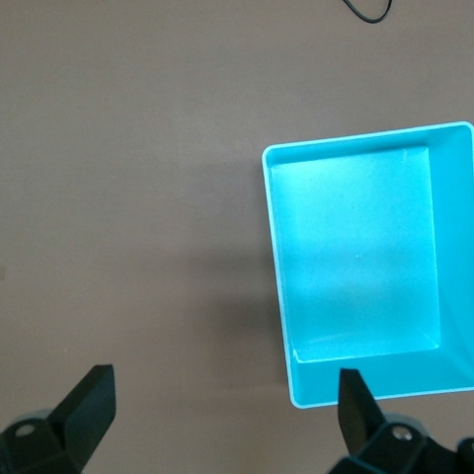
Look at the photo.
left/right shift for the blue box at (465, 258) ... 275 millimeters to the right.
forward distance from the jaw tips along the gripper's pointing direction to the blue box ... 308 millimeters.
